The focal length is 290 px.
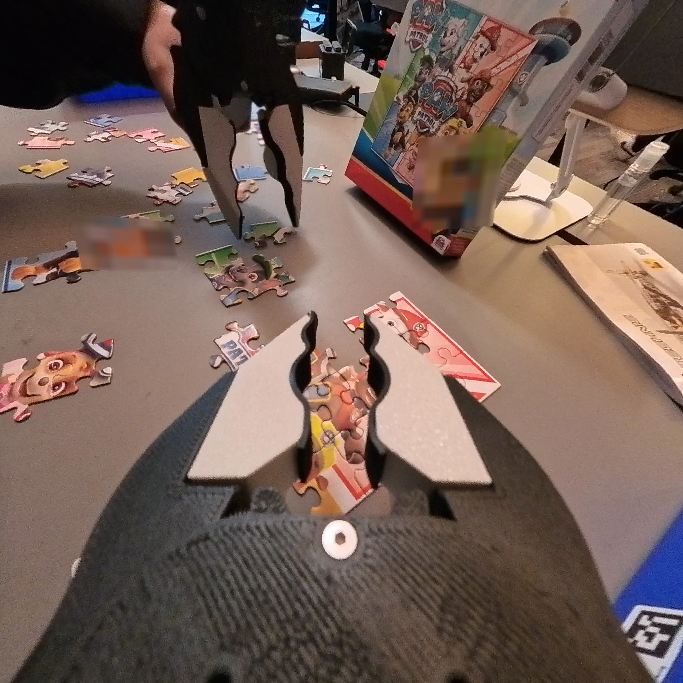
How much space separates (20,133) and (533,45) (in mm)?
613

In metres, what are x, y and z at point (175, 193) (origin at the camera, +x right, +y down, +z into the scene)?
(-0.196, -0.175, 0.339)

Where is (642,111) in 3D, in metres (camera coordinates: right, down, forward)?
(0.228, -0.174, 0.216)

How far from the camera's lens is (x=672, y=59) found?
0.198m

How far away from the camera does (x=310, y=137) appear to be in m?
0.461

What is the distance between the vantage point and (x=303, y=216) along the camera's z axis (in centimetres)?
33.3

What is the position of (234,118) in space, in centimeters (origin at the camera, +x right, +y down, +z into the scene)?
(-10.0, -20.8, 26.8)

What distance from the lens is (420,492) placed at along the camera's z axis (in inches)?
2.37

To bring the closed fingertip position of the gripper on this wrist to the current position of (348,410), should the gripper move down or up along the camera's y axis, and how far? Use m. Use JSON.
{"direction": "down", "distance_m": 0.063}

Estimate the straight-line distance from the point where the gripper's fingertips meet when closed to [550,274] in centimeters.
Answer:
27.4

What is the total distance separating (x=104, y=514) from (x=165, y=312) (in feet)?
0.703

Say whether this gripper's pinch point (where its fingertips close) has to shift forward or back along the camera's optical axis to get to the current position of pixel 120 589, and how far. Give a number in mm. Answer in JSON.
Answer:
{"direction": "back", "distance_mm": 106}

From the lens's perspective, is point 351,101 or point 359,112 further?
point 351,101

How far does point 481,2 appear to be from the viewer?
0.227 metres

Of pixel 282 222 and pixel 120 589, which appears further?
pixel 282 222

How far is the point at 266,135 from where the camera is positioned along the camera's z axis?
0.259 metres

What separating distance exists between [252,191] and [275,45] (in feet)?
0.489

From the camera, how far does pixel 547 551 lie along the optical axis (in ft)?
0.170

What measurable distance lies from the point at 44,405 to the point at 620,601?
349mm

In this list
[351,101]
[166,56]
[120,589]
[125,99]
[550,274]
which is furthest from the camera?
[351,101]

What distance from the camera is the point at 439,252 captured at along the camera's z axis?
28.8 cm

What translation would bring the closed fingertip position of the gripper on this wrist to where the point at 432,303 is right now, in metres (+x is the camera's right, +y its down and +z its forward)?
(0.085, -0.020, 0.114)

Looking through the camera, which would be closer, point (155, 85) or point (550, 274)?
point (155, 85)

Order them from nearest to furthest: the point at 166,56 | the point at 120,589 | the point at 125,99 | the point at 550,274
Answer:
the point at 120,589 < the point at 166,56 < the point at 550,274 < the point at 125,99

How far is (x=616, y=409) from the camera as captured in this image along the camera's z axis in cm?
21.6

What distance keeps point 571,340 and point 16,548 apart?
1.299 feet

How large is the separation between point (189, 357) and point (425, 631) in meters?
0.217
